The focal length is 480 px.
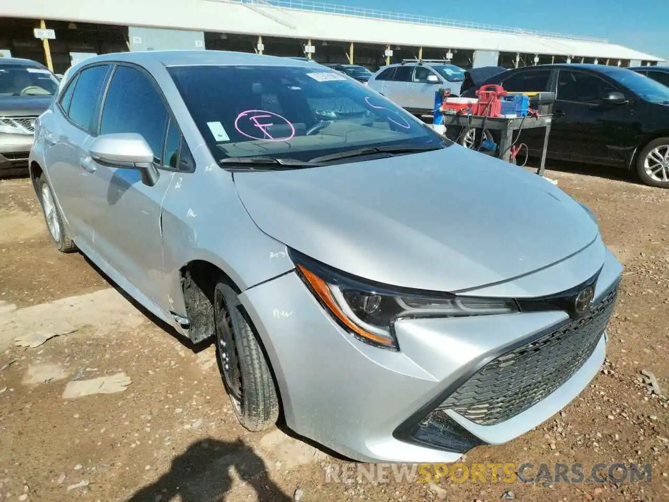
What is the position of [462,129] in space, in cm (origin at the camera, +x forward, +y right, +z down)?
(662, 176, -167)

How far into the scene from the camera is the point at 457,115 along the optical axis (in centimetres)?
620

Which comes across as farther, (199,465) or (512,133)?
(512,133)

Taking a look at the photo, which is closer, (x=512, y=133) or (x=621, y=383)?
(x=621, y=383)

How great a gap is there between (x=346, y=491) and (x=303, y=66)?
2511mm

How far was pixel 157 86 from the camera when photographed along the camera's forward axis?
2494 mm

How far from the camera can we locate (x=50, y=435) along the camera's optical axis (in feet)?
7.16

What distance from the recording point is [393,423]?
5.28 feet

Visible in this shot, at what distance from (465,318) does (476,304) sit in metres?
0.07

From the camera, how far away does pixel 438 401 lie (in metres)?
1.56

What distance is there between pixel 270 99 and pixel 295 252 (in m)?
1.29

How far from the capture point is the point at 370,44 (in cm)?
4272

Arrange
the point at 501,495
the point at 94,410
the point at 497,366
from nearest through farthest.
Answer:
the point at 497,366 < the point at 501,495 < the point at 94,410

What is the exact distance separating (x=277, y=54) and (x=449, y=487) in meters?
42.8

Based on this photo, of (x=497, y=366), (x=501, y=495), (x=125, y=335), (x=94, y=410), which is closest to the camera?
(x=497, y=366)

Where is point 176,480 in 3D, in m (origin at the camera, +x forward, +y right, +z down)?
(1.94, -0.64, 0.93)

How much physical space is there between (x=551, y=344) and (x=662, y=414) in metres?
1.11

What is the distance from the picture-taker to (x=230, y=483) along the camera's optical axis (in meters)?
1.93

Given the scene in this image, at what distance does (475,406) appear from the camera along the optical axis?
1.67 m

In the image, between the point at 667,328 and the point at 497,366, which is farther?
the point at 667,328

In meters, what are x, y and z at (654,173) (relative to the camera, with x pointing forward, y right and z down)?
(6.48, 4.32, -1.04)

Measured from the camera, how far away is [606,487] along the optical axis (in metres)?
1.91

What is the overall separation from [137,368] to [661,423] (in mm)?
2661
